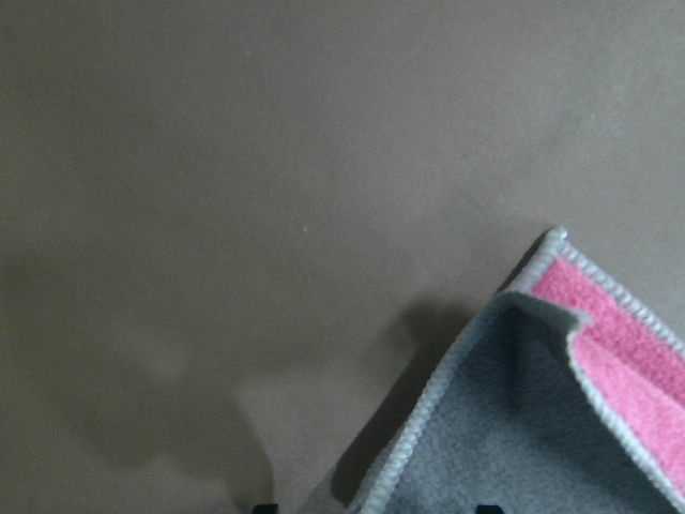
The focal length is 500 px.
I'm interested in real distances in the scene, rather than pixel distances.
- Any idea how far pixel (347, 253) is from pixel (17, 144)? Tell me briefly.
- Around 10 centimetres, point to point.
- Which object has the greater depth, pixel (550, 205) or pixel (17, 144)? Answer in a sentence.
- Pixel (550, 205) sits farther back.
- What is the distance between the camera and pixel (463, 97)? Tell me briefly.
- About 16 centimetres from the camera.
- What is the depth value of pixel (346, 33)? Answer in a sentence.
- I'd estimate 15 centimetres.
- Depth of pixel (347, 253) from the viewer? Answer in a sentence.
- It's 16 centimetres away.
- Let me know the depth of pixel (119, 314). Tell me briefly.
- 15 centimetres or so.
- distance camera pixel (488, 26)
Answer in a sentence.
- It's roughly 16 centimetres from the lens.
